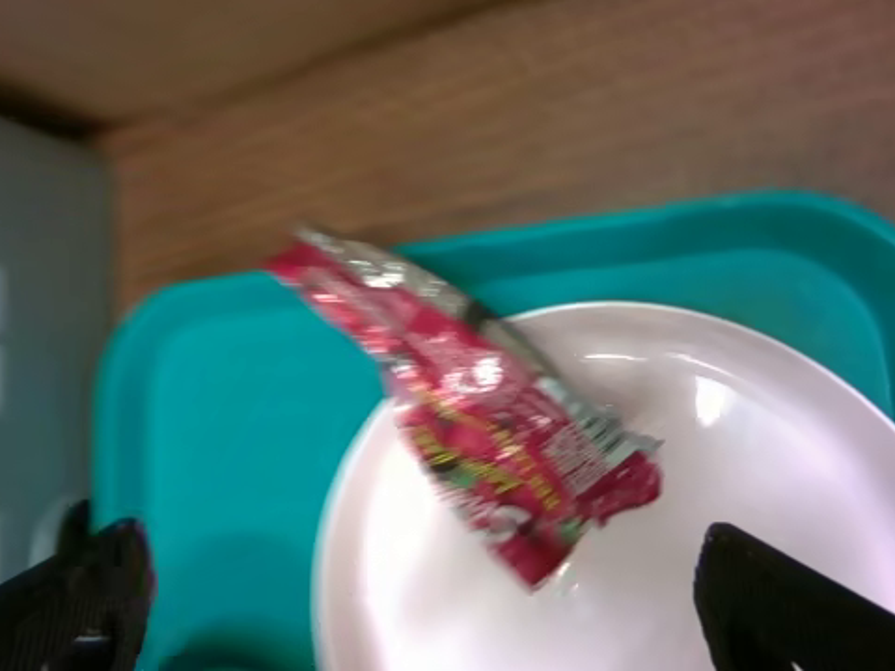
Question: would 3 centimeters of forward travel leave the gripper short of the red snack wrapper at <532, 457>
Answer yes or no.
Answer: Yes.

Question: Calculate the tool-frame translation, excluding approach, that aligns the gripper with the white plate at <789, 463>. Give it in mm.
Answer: 107 millimeters to the right and 36 millimeters down.

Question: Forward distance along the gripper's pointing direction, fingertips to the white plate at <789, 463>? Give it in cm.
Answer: 7.3 centimeters.

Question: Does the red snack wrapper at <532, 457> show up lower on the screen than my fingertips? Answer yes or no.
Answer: No.

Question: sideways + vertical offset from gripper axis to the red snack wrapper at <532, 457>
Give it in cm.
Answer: 3.2 centimeters to the right and 3.7 centimeters down.

